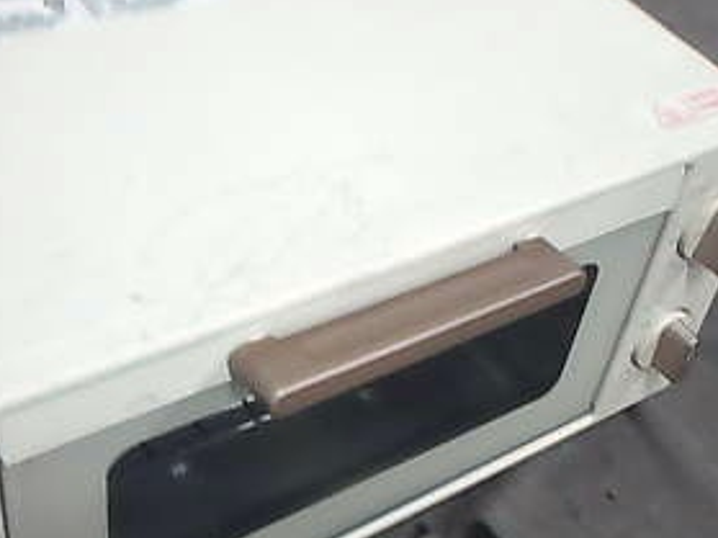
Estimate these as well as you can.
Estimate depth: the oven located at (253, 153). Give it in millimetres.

431 mm

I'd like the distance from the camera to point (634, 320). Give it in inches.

21.5 in

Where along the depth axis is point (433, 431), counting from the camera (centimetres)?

51.0 cm

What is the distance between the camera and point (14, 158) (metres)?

0.411 m

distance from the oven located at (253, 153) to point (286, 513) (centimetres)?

15.3 cm

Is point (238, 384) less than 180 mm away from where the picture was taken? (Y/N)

N

